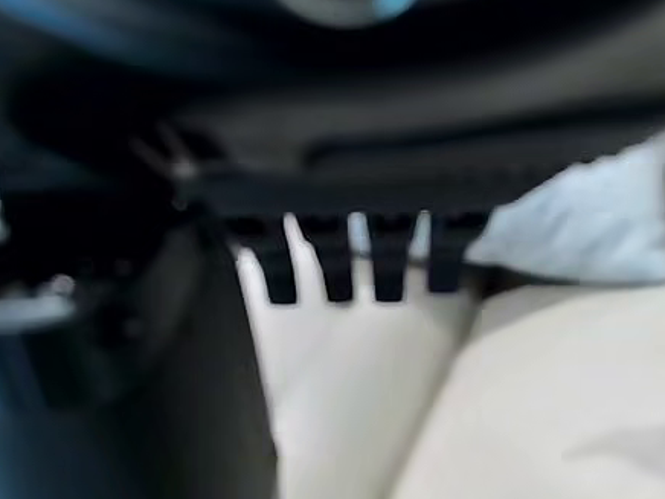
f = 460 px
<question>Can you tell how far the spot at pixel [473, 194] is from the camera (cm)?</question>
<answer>around 6.8 cm</answer>
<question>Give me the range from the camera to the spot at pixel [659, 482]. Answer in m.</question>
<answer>around 0.272 m</answer>
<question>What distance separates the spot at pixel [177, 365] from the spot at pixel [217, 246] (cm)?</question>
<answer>around 1.9 cm</answer>
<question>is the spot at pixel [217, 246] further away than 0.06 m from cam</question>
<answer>yes</answer>
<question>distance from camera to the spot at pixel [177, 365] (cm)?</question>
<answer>around 7.0 cm</answer>
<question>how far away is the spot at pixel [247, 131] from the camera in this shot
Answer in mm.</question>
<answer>around 56 mm</answer>
